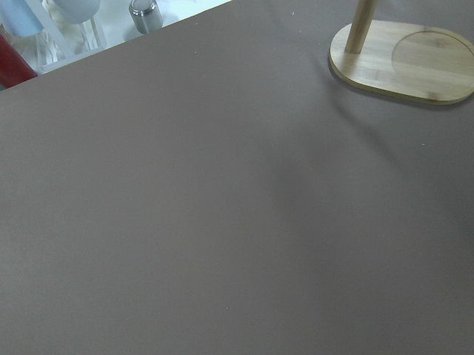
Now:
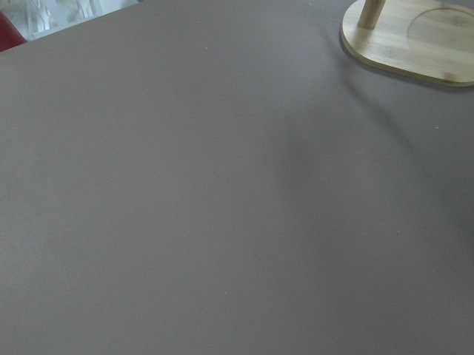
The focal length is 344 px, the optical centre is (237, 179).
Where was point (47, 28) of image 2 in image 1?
[54, 60]
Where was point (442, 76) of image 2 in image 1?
[426, 95]
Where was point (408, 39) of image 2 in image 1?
[393, 62]
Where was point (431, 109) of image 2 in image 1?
[417, 127]
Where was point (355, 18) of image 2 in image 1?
[342, 44]
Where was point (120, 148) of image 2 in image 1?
[124, 173]
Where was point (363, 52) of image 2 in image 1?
[350, 76]
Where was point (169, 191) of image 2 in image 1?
[171, 213]
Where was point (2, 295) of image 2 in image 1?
[16, 315]
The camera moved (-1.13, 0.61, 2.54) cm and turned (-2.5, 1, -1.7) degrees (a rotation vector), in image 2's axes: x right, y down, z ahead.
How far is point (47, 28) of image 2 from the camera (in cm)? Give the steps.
In image 1: (54, 60)
Lens distortion: small
With the camera's turn undone = (54, 60) rotated by (2.5, -1, 1.7) degrees = (47, 36)
Parallax in y = 36 − 28 = 8 px, too small to triangulate
Depth ≈ 65.0 cm
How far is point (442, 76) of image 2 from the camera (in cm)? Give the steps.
In image 1: (426, 95)
Lens distortion: small
With the camera's turn undone = (426, 95) rotated by (2.5, -1, 1.7) degrees = (423, 85)
Parallax in x = 423 − 442 = -19 px
Pixels from centre = 423 − 237 = 186 px
Depth = (focal length × move right − pixels from centre × move ahead) / parallax = (344 × (-1.13) − 186 × 2.54) / (-19) = (-388.72 − 472.44) / (-19) = -861.16 / (-19) = 45.3 cm
